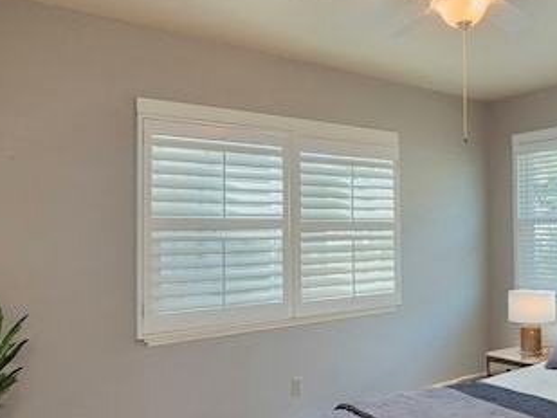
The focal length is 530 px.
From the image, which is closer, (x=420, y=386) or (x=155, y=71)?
(x=155, y=71)

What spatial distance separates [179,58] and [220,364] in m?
1.98

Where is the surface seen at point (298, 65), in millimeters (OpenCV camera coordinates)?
(169, -1032, 3901)

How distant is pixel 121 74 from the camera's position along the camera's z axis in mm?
3373

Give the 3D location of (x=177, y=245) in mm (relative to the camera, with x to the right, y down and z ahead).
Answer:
(-591, 232, 3452)

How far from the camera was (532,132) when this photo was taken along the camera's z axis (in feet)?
14.4

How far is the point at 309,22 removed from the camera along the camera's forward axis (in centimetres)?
317

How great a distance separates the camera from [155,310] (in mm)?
3375

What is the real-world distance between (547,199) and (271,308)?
99.2 inches

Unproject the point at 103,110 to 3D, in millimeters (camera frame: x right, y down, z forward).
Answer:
(-972, -564, 3326)

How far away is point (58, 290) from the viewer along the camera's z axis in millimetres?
3179

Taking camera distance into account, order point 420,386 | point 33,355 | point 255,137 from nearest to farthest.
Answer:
point 33,355 < point 255,137 < point 420,386

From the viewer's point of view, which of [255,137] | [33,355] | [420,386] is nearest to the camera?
[33,355]

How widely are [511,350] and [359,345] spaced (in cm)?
124

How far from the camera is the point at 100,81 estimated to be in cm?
332

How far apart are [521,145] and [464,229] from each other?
3.02ft

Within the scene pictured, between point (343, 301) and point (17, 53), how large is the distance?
256cm

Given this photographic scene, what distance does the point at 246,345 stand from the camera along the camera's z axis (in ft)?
12.0

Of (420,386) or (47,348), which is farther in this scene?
(420,386)

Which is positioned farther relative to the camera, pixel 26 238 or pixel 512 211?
pixel 512 211

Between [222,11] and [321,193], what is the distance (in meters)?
1.45

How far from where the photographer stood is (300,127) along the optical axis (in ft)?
12.7

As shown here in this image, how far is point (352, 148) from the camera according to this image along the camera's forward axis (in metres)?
4.08
